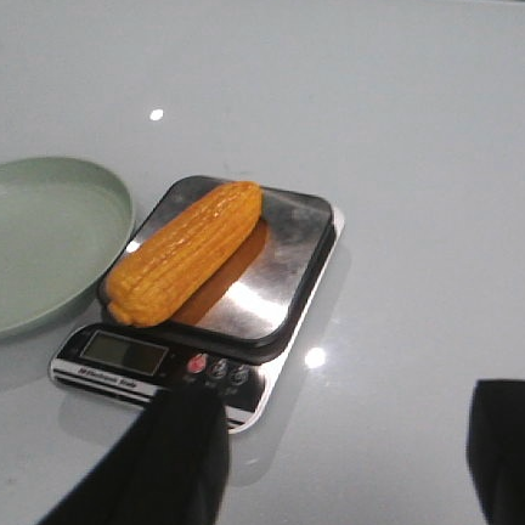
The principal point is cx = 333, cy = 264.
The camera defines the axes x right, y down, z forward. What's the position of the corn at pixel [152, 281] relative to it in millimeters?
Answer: (-110, 10, 362)
